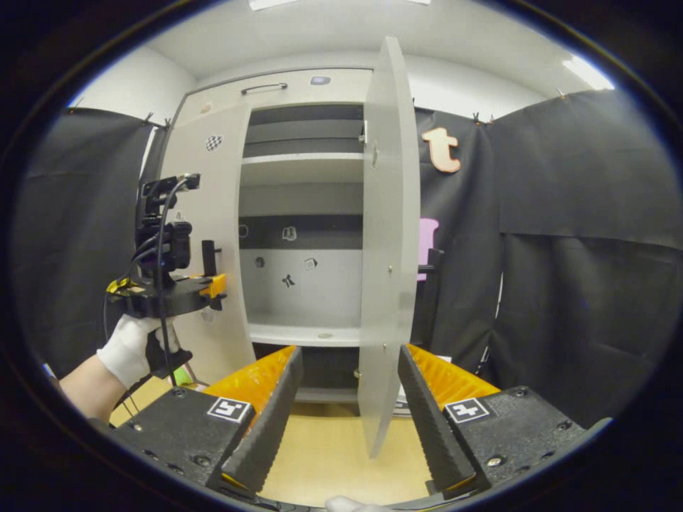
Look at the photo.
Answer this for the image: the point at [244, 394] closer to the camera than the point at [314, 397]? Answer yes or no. yes
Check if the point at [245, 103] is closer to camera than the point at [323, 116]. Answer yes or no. yes
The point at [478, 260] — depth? about 98.7 centimeters
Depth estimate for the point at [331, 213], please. about 71.3 centimeters
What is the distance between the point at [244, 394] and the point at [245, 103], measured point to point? about 60.2 centimeters
